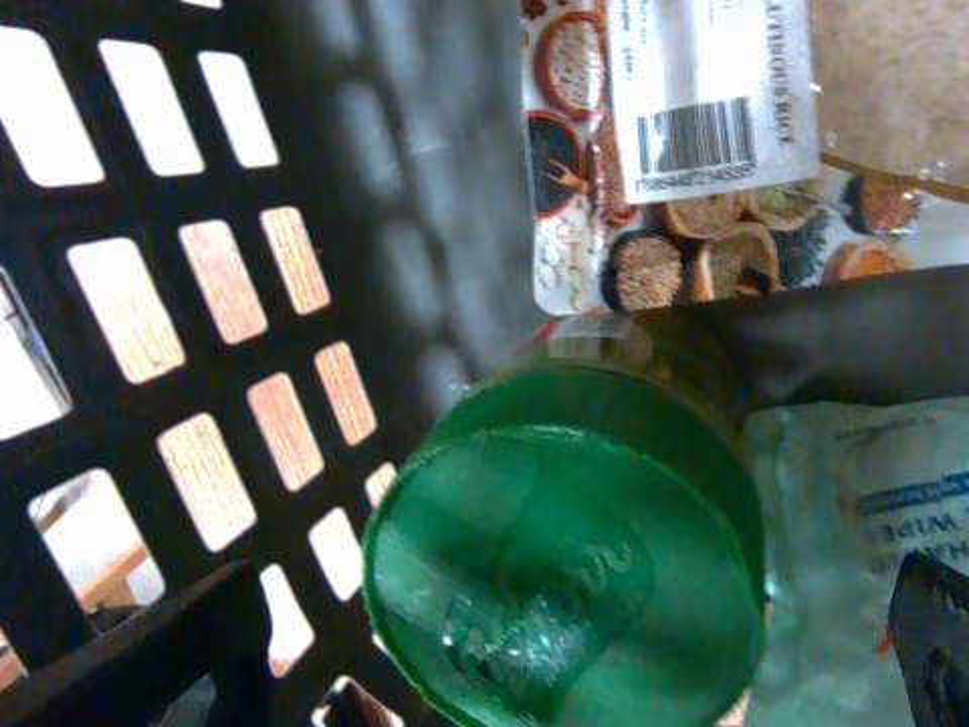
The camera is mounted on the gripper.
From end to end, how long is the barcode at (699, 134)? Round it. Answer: Lengthwise, the barcode at (699, 134) comes in at around 0.02 metres.
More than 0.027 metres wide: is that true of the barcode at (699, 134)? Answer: no
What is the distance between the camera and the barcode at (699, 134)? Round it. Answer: The barcode at (699, 134) lies at roughly 0.12 metres from the camera.
